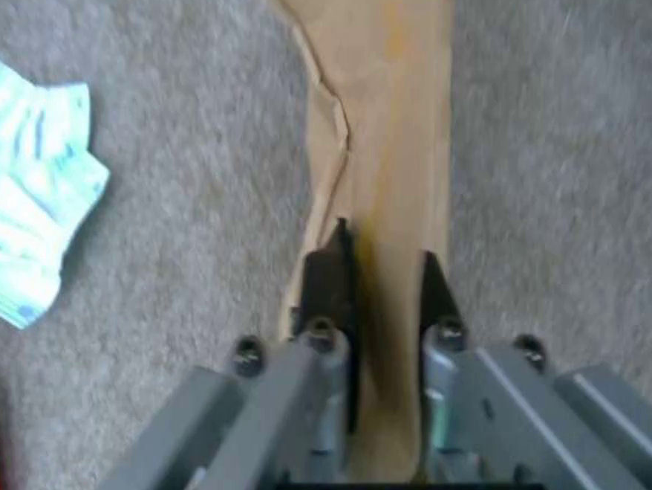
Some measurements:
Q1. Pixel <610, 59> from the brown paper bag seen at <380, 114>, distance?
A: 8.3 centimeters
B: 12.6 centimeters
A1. B

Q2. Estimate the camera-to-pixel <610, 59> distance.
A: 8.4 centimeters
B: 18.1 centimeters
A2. B

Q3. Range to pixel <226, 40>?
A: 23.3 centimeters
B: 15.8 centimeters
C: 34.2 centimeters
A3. A

